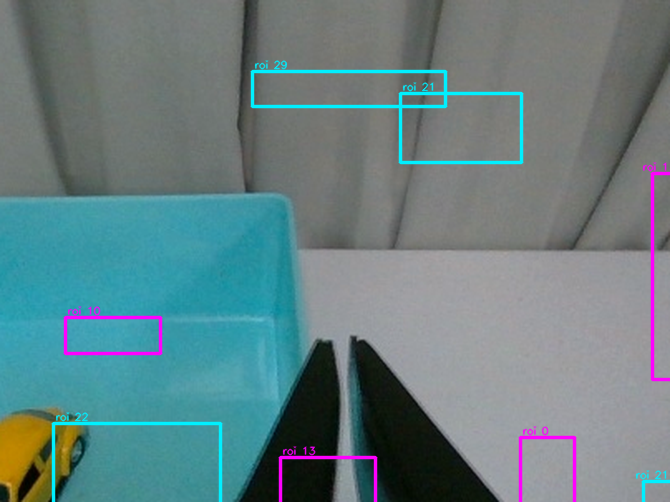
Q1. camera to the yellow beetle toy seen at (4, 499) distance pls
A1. Approx. 30.7 centimeters

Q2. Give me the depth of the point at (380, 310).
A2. Approx. 51.1 centimeters

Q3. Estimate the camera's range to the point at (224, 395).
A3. Approx. 42.8 centimeters

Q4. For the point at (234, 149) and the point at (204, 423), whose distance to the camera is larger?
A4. The point at (234, 149)

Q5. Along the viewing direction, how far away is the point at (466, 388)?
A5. Approx. 45.8 centimeters

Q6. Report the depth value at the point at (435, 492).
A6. Approx. 7.1 centimeters

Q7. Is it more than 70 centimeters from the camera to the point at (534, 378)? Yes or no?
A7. No

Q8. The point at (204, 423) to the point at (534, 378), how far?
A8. Approx. 22.5 centimeters

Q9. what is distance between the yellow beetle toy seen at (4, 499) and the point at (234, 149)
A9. Approx. 27.7 centimeters

